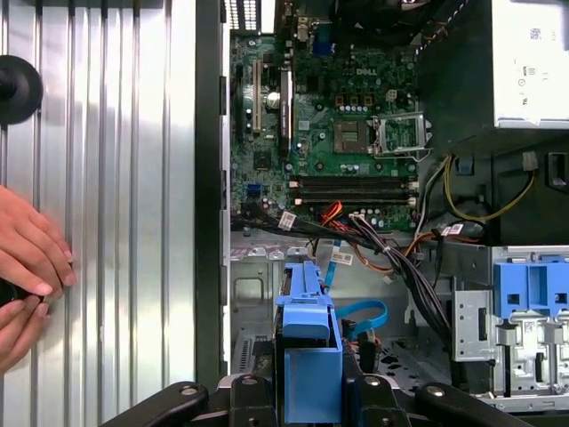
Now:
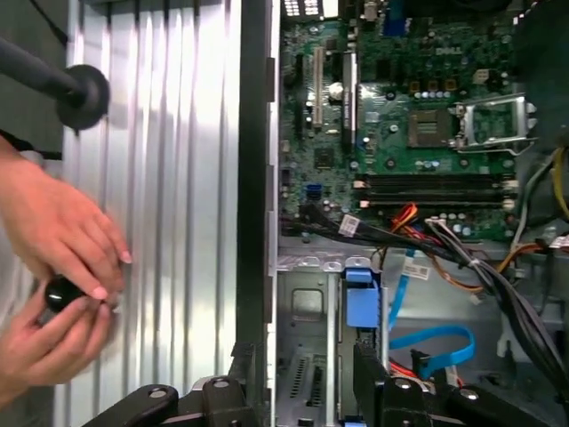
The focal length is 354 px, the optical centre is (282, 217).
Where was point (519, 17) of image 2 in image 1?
[419, 49]
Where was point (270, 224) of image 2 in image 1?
[224, 221]
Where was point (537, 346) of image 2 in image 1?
[432, 312]
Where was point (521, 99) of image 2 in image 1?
[421, 116]
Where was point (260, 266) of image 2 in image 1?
[216, 257]
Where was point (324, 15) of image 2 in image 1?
[261, 31]
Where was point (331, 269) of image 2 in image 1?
[275, 257]
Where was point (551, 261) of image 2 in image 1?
[441, 245]
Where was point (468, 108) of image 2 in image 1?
[382, 121]
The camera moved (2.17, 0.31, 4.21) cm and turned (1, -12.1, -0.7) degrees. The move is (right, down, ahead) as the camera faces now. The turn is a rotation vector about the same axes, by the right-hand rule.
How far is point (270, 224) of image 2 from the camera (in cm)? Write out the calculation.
In image 1: (224, 221)
Lens distortion: small
With the camera's turn undone = (224, 221) rotated by (-1, 12.1, 0.7) degrees = (299, 227)
Shift in x = 299 − 270 = 29 px
Pixels from centre = 299 − 282 = 17 px
Depth = (focal length × move right − pixels from centre × move ahead) ÷ shift = (354 × 2.17 − 17 × 4.21) ÷ 29 = (768.18 − 71.57) ÷ 29 = 696.61 ÷ 29 = 24.0 cm
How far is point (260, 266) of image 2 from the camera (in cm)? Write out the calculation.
In image 1: (216, 257)
Lens distortion: small
With the camera's turn undone = (216, 257) rotated by (-1, 12.1, 0.7) degrees = (291, 262)
Shift in x = 291 − 260 = 31 px
Pixels from centre = 291 − 282 = 9 px
Depth = (focal length × move right − pixels from centre × move ahead) ÷ shift = (354 × 2.17 − 9 × 4.21) ÷ 31 = (768.18 − 37.89) ÷ 31 = 730.29 ÷ 31 = 23.6 cm
